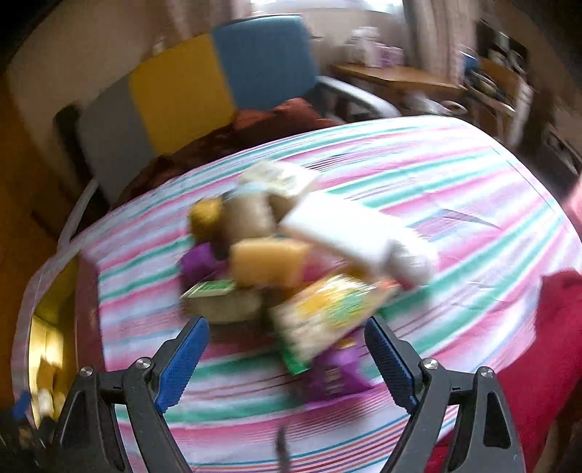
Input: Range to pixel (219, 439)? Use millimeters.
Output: roughly 141 millimeters
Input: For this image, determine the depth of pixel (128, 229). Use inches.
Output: roughly 13.8 inches
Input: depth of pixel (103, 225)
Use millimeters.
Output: roughly 394 millimeters
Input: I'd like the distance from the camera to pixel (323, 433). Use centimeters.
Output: roughly 13.6 centimeters
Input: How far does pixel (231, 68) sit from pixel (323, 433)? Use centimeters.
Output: roughly 101.1 centimeters
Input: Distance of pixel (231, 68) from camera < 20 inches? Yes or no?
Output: no
